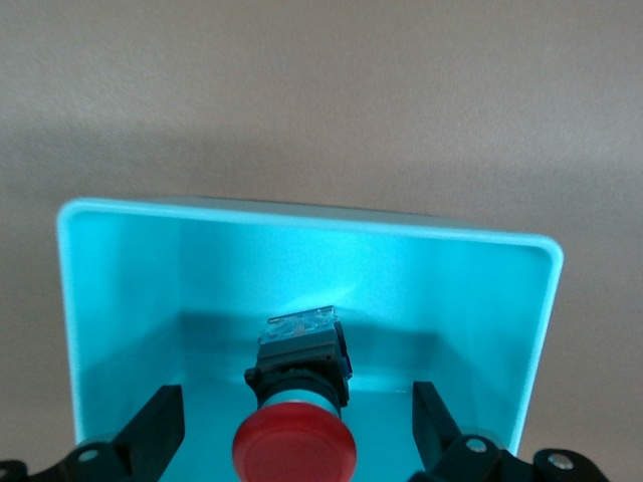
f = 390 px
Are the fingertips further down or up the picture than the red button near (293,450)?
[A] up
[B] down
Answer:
[A] up
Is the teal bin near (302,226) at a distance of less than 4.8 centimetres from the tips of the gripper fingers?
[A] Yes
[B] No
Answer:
[B] No
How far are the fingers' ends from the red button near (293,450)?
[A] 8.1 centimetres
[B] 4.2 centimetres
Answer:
[B] 4.2 centimetres
